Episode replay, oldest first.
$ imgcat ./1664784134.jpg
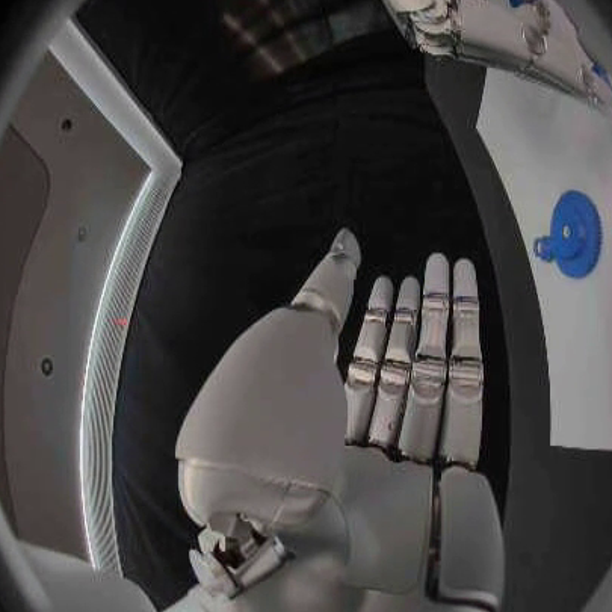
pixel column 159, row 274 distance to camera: 1117 mm.
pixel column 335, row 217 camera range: 758 mm.
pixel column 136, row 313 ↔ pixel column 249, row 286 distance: 973 mm.
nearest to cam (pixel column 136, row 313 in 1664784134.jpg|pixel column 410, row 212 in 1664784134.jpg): Pixel column 410, row 212 in 1664784134.jpg.
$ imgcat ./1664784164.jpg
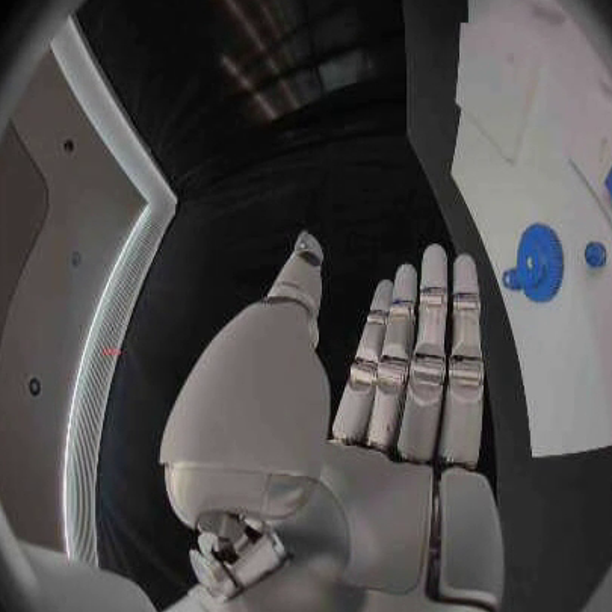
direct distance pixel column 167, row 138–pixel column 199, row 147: 260 mm.
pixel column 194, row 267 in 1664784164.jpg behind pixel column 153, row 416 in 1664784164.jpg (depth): 287 mm.
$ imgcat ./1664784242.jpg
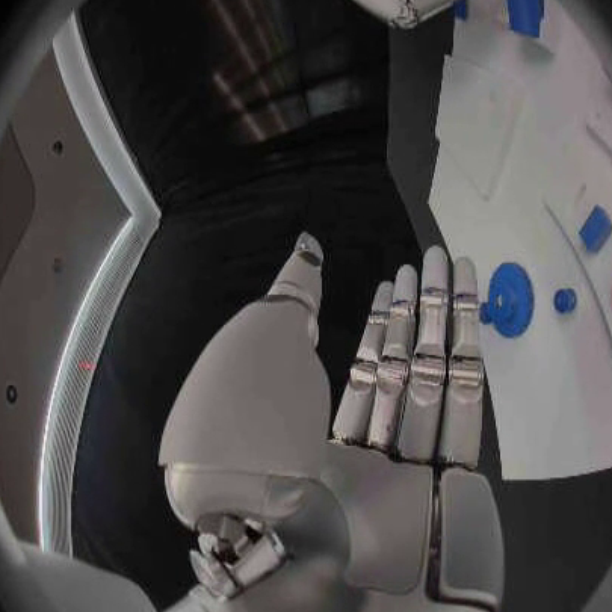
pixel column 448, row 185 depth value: 253 mm.
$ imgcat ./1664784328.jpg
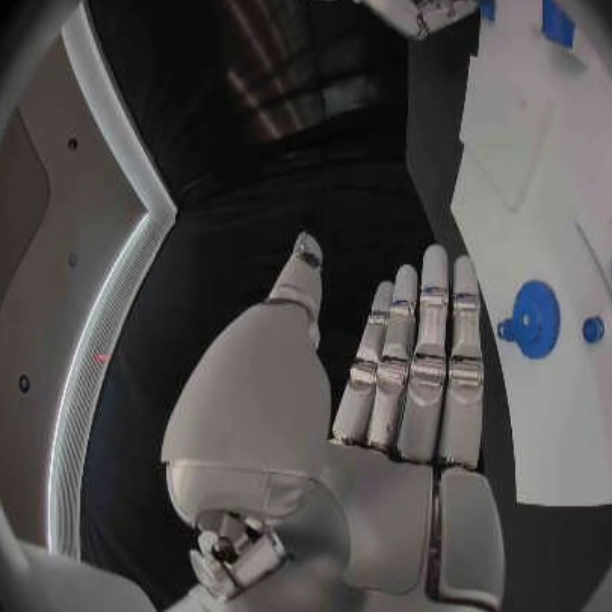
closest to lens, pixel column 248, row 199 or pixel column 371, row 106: Pixel column 371, row 106.
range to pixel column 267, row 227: 1074 mm.
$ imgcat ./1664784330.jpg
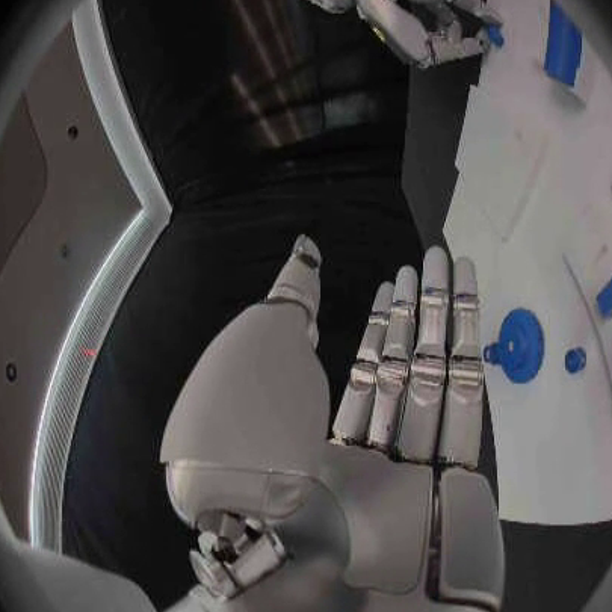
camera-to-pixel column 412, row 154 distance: 458 mm.
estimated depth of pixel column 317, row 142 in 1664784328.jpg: 1135 mm.
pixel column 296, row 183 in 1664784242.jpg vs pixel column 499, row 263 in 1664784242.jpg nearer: Pixel column 499, row 263 in 1664784242.jpg.
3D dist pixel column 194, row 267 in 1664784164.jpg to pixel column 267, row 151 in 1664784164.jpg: 764 mm.
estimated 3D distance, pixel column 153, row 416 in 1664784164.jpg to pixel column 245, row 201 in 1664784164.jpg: 1053 mm.
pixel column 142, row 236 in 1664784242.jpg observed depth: 1302 mm.
